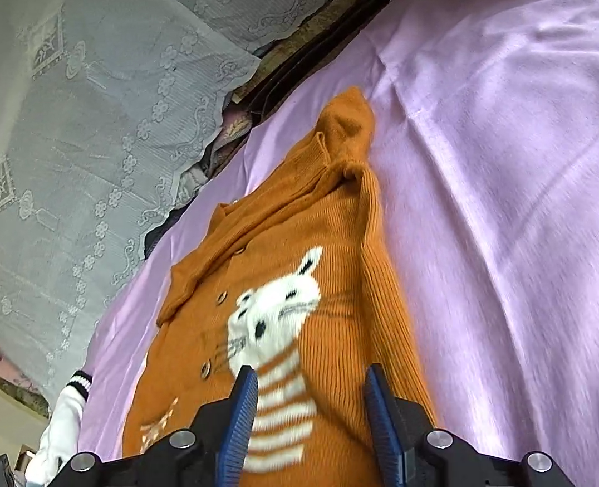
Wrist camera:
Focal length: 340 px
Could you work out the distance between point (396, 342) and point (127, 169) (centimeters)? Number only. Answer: 84.6
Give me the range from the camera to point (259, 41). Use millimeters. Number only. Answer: 608
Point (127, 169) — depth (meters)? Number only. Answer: 0.780
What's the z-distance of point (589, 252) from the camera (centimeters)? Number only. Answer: 7.8
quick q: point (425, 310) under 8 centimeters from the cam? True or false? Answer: False.
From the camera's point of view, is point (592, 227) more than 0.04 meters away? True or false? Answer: True.
